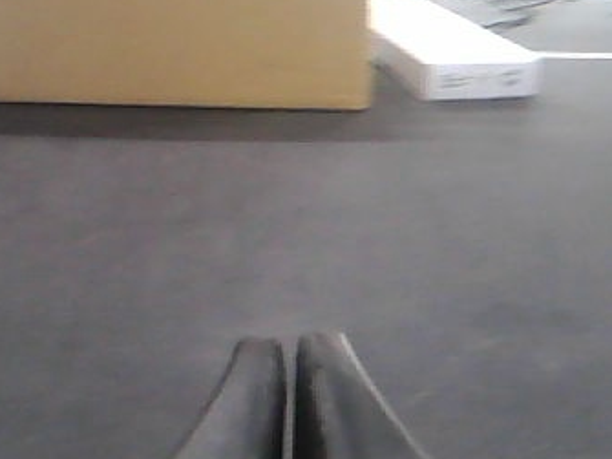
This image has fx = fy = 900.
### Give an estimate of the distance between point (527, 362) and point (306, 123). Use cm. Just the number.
50.8

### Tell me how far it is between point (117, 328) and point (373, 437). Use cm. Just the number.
45.7

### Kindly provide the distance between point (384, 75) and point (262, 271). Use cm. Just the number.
63.7

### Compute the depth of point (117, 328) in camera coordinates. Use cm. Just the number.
53.2

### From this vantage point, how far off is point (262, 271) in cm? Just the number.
60.9

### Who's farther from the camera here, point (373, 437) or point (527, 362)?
point (527, 362)

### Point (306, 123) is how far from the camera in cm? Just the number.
96.2

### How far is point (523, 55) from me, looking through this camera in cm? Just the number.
108.5

